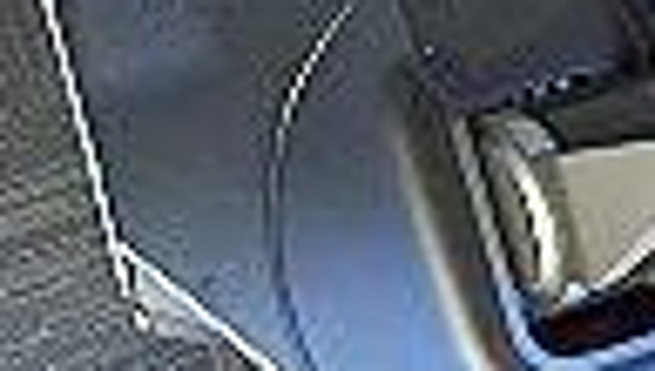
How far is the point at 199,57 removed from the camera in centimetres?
40.8

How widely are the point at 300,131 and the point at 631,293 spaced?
27.7cm

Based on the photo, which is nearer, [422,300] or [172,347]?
[422,300]

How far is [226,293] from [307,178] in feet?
0.295

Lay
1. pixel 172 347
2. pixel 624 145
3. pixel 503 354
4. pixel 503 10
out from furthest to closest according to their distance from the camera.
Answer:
pixel 172 347
pixel 503 10
pixel 503 354
pixel 624 145

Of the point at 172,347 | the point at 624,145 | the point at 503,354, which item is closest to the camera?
the point at 624,145

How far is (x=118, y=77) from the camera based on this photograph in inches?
15.81

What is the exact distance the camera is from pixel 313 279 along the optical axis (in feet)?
1.306

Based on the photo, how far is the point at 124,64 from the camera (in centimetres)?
40.3

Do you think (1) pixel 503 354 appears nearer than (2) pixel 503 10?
Yes

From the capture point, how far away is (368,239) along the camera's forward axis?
401 mm

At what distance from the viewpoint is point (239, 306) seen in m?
0.395

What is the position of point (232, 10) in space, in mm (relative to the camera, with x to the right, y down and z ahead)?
(-64, -120, 413)

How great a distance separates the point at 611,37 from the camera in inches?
18.28

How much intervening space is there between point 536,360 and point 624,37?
0.266 meters

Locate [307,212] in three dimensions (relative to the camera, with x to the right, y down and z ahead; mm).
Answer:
(-13, 18, 402)

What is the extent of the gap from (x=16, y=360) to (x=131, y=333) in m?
0.116

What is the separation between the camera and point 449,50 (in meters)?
0.450

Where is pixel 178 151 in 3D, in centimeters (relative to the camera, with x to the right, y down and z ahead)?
(-9.6, -2.2, 40.1)

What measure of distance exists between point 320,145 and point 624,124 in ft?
0.620

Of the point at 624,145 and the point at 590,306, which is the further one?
the point at 590,306

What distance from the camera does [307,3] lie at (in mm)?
419

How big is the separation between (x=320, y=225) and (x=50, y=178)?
39.4 cm
